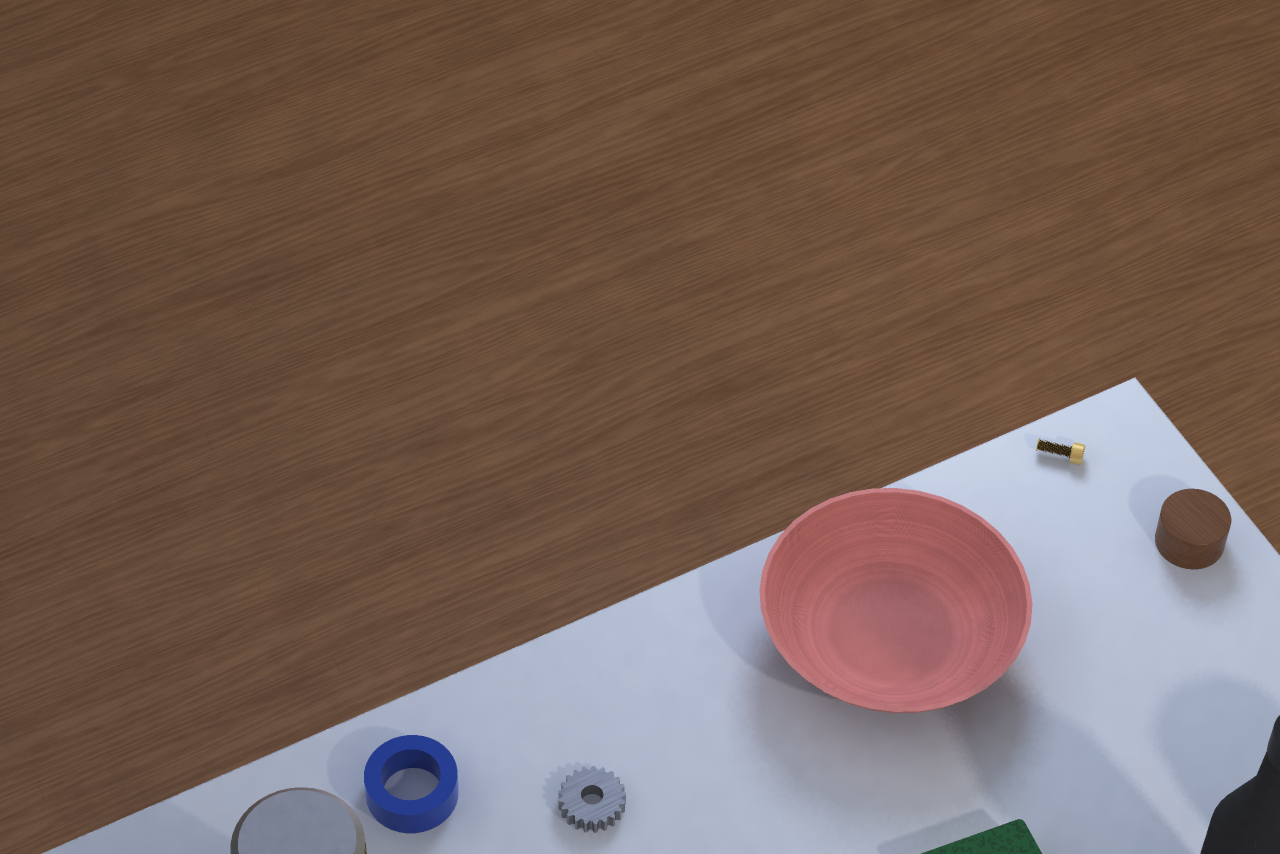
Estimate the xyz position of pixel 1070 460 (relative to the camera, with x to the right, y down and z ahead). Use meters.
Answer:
(0.252, 0.020, 1.827)

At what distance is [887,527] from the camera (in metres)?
1.779

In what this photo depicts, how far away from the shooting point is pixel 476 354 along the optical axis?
8.747 feet

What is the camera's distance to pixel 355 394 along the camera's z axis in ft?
8.653

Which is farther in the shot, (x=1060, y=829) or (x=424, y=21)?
(x=424, y=21)

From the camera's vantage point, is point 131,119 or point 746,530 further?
point 131,119

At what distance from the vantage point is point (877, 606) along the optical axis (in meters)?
1.764

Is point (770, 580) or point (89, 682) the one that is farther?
point (89, 682)

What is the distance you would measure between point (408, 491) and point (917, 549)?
87.0 cm

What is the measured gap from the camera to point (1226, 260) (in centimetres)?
274.3

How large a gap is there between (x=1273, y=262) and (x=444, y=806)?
1308mm

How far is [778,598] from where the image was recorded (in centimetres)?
174.2

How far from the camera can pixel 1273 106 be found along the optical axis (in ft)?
9.380

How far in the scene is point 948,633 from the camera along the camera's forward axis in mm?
1754

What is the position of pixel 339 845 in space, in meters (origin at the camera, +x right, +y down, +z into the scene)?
(-0.147, 0.205, 1.529)

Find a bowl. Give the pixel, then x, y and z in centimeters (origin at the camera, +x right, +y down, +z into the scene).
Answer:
(895, 600), at (14.4, 9.8, 176.7)

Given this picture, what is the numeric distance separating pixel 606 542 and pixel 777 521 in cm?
14.2

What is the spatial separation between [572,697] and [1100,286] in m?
1.120

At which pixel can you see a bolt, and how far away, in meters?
(1063, 450), 1.829 meters
